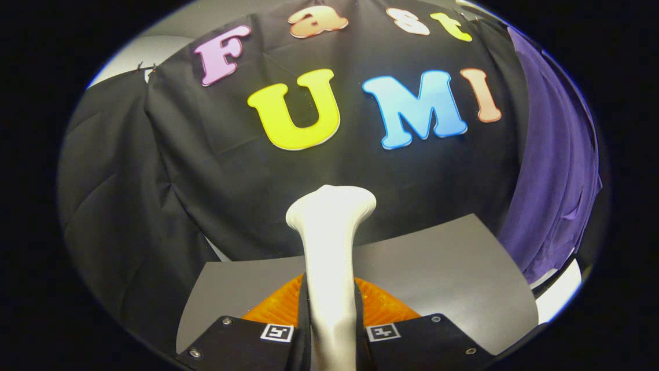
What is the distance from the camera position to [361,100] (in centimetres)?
60.8

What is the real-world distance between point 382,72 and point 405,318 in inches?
29.45

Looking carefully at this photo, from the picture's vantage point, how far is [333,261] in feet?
0.39

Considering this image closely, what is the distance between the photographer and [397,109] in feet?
1.98

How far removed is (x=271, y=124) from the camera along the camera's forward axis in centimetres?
63.7

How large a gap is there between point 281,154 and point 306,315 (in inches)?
26.18

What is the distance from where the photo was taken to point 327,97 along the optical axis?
24.06 inches

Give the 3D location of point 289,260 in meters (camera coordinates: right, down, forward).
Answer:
(-0.068, 0.145, 0.293)

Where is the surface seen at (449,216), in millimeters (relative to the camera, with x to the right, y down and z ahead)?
(560, 154, 745)

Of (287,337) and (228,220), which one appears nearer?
(287,337)

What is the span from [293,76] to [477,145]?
2.631 ft

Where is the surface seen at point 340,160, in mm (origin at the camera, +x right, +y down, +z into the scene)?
(41, -106, 696)

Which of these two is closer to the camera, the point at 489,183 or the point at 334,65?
the point at 334,65

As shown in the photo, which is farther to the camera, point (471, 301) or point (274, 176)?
point (274, 176)

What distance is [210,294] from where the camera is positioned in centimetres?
24.1

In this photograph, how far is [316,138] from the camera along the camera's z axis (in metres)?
0.67

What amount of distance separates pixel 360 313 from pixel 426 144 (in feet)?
2.33

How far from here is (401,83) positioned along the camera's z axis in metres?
0.56

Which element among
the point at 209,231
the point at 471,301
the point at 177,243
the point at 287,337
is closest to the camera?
the point at 287,337

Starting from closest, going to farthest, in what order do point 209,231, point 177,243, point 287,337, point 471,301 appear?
point 287,337, point 471,301, point 177,243, point 209,231

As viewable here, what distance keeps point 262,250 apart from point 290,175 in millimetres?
426

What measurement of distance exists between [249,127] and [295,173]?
0.28 m

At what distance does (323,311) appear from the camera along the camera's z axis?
0.09 m
